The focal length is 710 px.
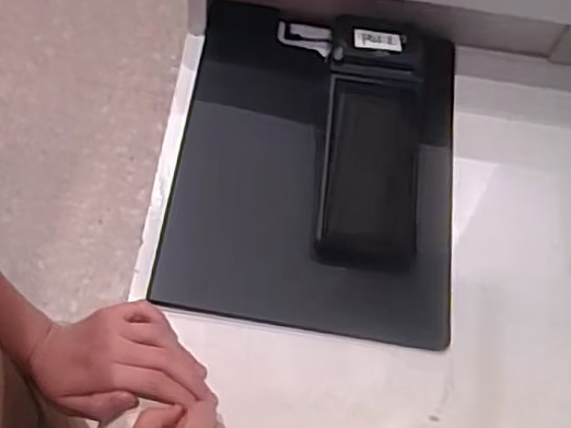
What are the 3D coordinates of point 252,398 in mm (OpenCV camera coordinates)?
(-25, 138, 521)

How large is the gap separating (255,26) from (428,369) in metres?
0.358

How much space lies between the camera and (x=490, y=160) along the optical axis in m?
0.661

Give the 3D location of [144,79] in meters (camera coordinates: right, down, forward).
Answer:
(-0.331, -0.317, 1.664)

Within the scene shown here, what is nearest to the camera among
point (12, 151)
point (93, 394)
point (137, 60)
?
point (93, 394)

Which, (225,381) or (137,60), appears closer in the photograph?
(225,381)

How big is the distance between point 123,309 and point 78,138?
43.89 inches

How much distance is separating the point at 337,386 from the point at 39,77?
1.333m

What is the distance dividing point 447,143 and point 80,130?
1115 millimetres

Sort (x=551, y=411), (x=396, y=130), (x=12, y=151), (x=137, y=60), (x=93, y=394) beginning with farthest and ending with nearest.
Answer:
(x=137, y=60), (x=12, y=151), (x=396, y=130), (x=551, y=411), (x=93, y=394)

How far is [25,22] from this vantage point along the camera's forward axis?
1.673m

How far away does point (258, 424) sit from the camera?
51.3cm

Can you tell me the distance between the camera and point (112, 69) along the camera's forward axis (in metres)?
1.670

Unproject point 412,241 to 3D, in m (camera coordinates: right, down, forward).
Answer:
(0.103, 0.022, 0.580)

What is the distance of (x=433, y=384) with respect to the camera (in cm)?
54.4

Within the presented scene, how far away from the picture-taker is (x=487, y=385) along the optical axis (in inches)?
21.72

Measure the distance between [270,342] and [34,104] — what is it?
1.236 meters

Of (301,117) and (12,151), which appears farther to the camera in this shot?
(12,151)

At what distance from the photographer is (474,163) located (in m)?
0.655

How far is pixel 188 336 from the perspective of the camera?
535 mm

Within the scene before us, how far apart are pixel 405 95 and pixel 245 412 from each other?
0.302 m

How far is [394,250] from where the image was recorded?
22.76 inches

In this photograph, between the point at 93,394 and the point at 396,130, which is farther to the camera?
the point at 396,130
